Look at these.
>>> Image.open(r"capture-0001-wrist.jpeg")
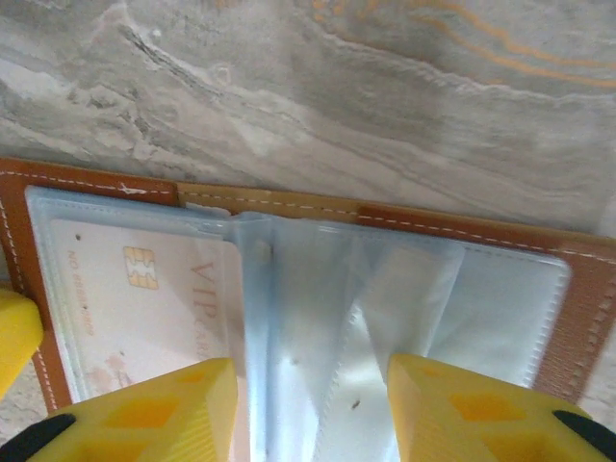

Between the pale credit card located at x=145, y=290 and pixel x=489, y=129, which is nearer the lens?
pixel x=489, y=129

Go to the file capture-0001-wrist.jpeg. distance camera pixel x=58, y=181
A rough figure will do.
10 centimetres

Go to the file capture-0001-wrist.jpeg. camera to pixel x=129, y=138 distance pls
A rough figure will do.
9 centimetres

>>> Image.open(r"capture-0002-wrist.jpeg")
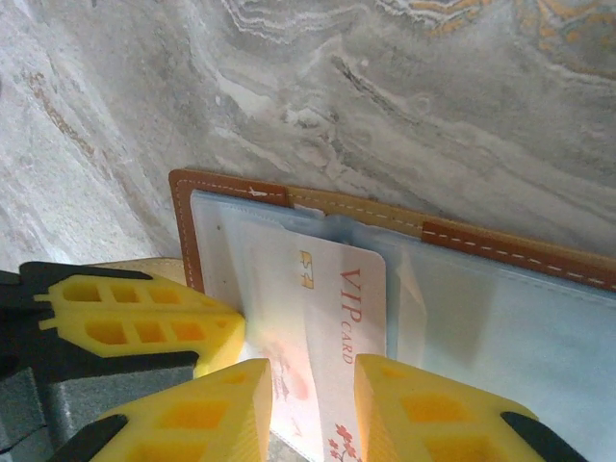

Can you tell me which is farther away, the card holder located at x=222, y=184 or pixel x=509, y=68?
the card holder located at x=222, y=184

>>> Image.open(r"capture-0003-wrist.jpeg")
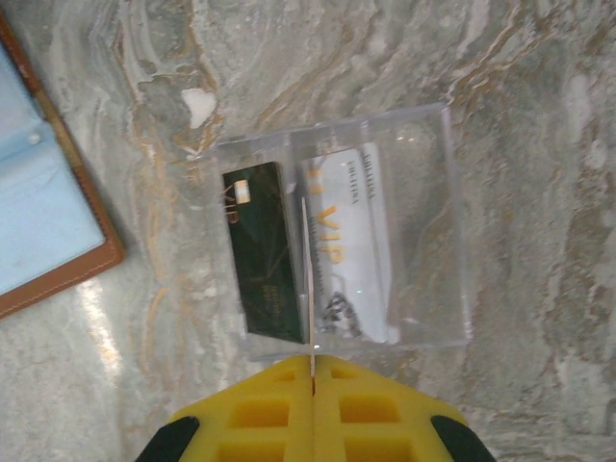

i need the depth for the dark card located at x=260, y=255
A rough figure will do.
18 centimetres

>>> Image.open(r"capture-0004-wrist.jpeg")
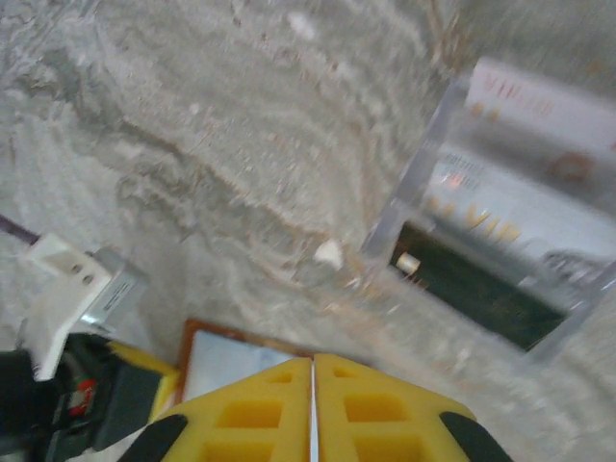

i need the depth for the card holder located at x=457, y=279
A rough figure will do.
19 centimetres

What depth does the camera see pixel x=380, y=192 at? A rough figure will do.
25 centimetres

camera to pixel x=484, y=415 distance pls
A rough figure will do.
22 centimetres

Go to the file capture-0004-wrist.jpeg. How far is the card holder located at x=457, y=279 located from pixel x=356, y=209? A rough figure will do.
9 centimetres

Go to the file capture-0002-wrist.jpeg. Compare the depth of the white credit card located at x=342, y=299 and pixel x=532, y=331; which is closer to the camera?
pixel x=532, y=331

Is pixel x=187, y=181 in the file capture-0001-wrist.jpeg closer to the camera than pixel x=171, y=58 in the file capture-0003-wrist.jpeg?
yes

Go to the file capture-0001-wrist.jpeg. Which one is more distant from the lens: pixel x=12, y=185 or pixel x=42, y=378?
pixel x=42, y=378

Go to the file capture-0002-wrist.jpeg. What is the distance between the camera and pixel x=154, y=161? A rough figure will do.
15 centimetres

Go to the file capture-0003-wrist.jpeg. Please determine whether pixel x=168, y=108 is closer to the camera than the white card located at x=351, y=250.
no

